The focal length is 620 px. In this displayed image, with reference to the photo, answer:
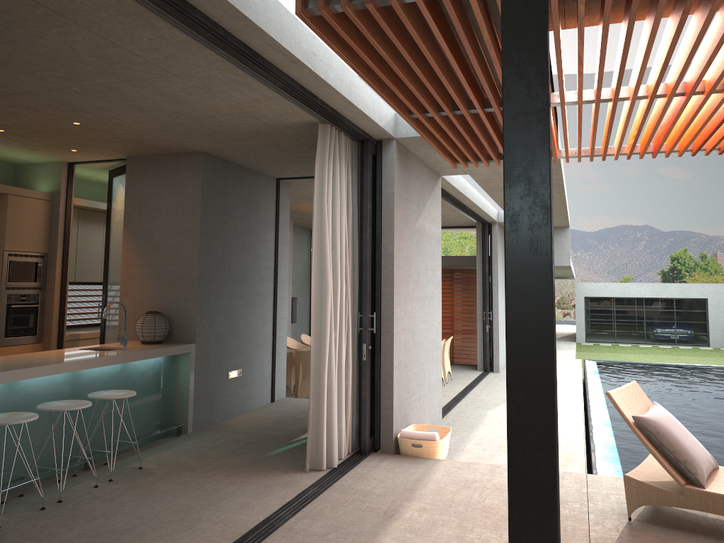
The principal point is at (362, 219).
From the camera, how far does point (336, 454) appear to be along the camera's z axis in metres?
5.25

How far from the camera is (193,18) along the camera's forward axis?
3.27 m

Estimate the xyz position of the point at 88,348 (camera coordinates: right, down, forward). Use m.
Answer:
(-2.63, 1.25, 6.01)

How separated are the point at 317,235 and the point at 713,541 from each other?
350 centimetres

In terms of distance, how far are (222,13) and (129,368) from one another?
12.5 ft

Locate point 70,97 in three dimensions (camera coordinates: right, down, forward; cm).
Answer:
(-227, -94, 486)

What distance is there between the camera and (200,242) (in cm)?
668

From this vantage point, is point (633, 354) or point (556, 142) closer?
point (556, 142)

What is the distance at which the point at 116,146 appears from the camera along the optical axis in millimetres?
6541

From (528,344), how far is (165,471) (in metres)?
4.38

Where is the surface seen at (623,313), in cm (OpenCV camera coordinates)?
(1199, 434, 2867)

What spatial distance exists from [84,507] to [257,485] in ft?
3.95

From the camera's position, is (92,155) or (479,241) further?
(479,241)

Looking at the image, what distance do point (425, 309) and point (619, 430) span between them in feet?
10.9

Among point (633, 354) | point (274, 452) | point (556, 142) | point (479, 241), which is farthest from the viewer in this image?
point (633, 354)

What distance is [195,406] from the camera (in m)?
6.52

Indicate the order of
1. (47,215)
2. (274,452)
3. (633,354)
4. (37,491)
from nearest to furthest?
(37,491) → (274,452) → (47,215) → (633,354)

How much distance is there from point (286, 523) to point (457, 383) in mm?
8105

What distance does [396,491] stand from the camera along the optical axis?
4725 mm

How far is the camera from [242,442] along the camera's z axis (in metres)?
6.03

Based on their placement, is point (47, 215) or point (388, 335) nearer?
point (388, 335)

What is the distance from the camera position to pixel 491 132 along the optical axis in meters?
5.03

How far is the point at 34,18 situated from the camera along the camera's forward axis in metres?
3.41
